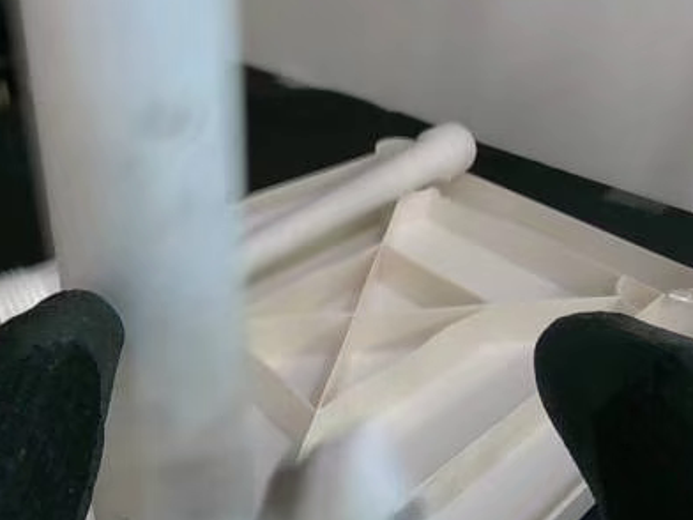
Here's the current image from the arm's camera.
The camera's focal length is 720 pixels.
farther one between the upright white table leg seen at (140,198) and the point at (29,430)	upright white table leg seen at (140,198)
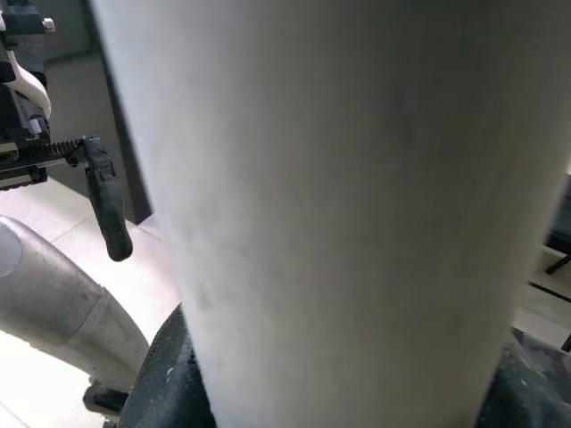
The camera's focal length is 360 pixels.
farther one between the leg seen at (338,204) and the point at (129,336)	point at (129,336)
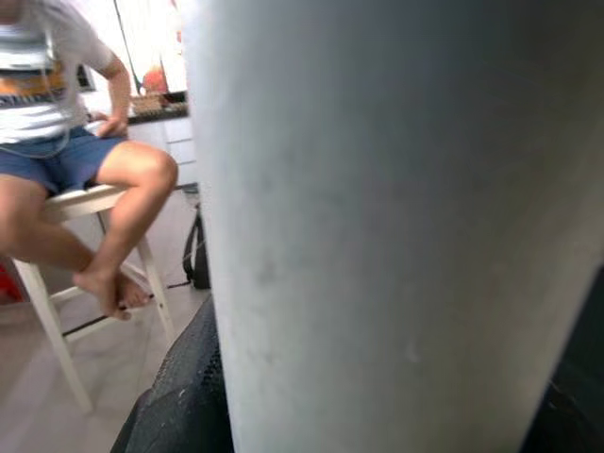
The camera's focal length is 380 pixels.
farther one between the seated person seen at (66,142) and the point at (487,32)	seated person seen at (66,142)
